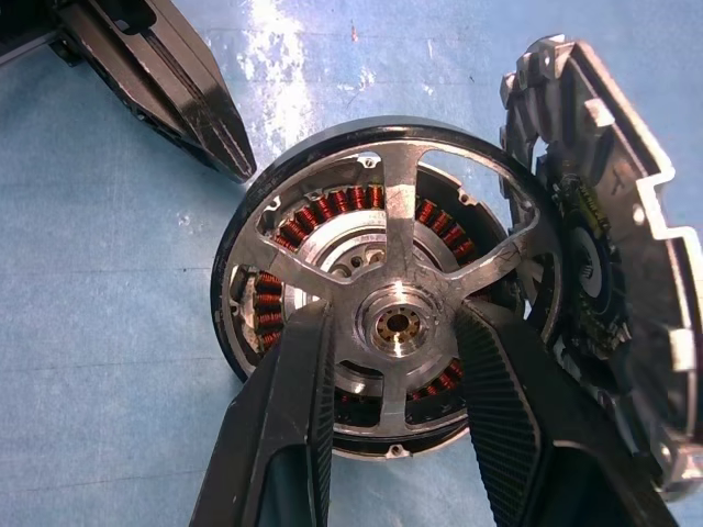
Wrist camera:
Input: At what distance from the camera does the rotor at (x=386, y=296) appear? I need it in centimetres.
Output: 9.3 cm.
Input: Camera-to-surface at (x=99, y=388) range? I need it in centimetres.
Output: 14.8 cm.
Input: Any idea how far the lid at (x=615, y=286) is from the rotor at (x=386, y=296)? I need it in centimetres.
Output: 4.3 cm.
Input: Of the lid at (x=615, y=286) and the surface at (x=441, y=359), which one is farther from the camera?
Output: The surface at (x=441, y=359).
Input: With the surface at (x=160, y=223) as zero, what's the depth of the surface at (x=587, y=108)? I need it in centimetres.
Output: -8.8 cm.
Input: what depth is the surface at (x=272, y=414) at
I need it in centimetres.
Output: 6.3 cm.
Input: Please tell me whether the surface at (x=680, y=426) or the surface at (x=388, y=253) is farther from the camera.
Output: The surface at (x=388, y=253).
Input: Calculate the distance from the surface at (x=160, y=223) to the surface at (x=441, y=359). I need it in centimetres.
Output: 11.8 cm.
